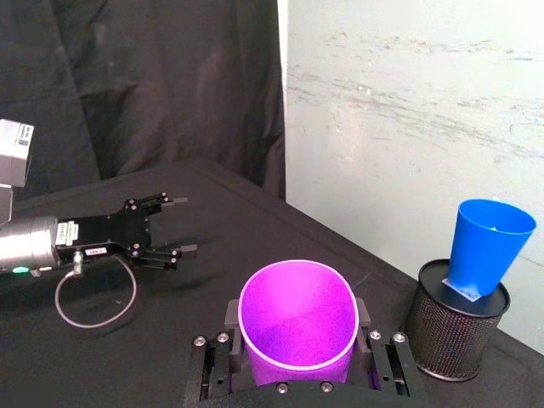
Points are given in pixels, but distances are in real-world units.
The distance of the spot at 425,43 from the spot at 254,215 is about 46.1 cm.
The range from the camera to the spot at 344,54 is 79.2 cm.
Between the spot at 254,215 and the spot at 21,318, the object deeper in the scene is the spot at 254,215.
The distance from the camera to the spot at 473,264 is 31.3 cm.
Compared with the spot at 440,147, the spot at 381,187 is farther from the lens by 15.4 cm.
